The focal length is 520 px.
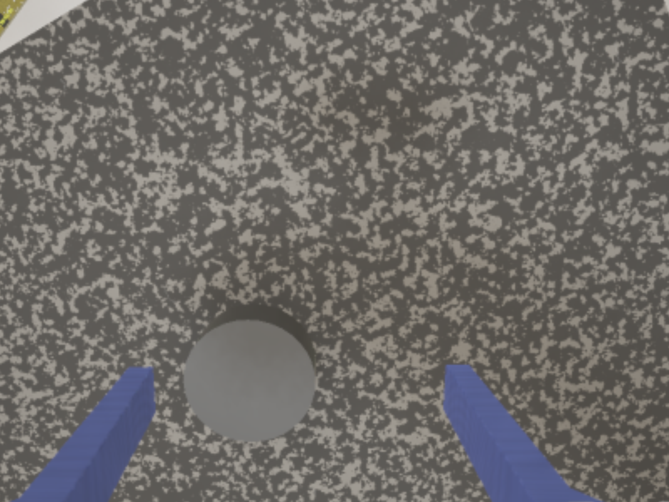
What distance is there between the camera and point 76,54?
0.715 feet

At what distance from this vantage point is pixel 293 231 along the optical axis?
0.24 m

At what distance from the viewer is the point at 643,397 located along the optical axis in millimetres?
260

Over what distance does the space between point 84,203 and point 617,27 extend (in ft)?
0.80

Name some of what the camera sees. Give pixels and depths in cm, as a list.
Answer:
- cap (251, 373): 22.8 cm

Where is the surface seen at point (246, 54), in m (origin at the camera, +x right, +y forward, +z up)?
(-0.038, 0.220, 0.084)

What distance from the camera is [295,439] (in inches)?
10.24

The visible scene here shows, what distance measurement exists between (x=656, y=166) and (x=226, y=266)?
0.20m

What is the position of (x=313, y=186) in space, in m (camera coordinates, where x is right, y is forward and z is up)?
(-0.010, 0.233, 0.029)

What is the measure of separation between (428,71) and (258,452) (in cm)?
19.8

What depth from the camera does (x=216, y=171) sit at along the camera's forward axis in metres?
0.23

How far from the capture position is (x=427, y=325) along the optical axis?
249mm

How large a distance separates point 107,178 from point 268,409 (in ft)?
0.41

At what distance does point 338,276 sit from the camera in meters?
0.24

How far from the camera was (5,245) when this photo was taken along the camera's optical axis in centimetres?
23.5
